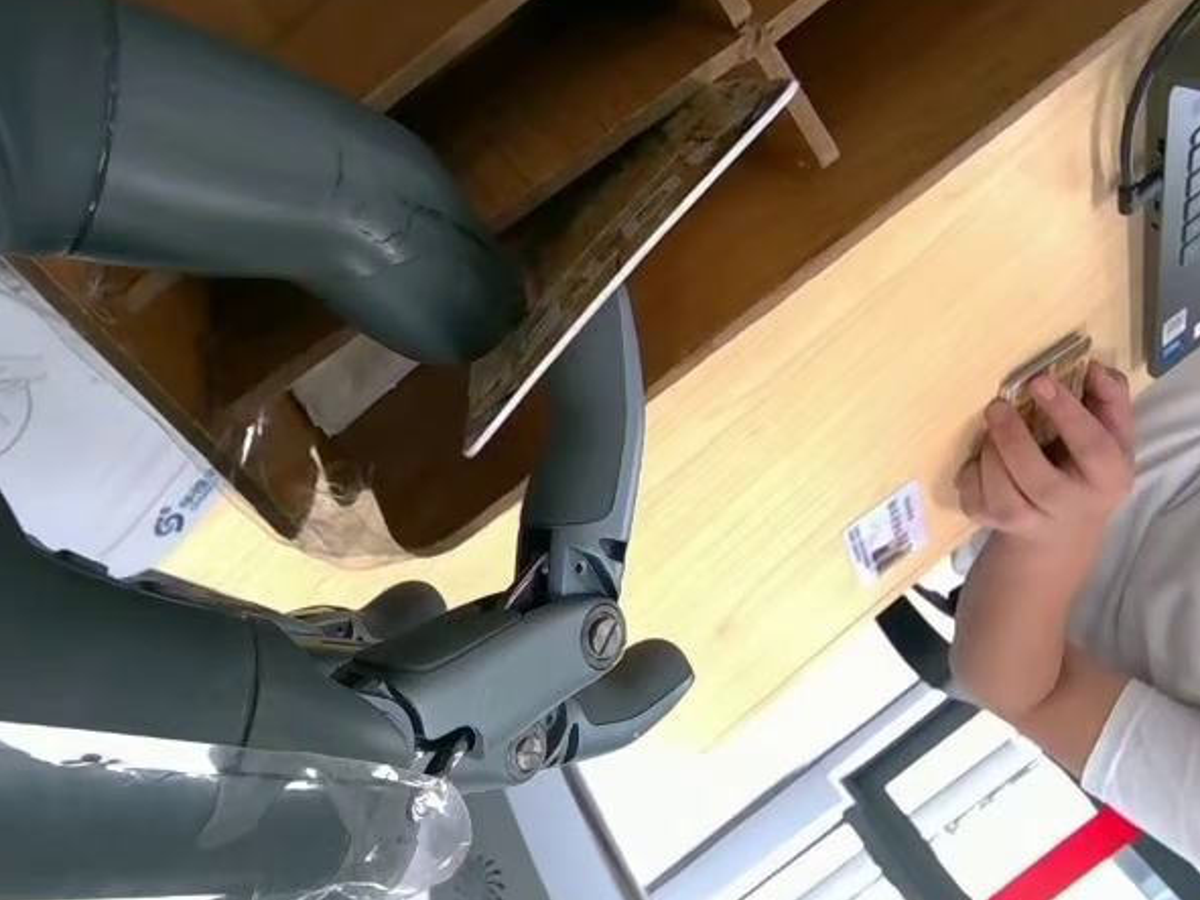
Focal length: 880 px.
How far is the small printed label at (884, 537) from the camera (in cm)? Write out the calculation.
True span ≈ 5.4 cm
Endpoints: (853, 561), (922, 509)
Span in pixels = √((922 − 853)² + (561 − 509)²) = 86 px
Distance = focal length × true span / span in pixels = 880 × 5.4 / 86 = 55.3 cm
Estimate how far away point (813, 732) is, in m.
3.064
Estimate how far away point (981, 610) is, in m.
0.647
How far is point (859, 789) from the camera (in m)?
3.369
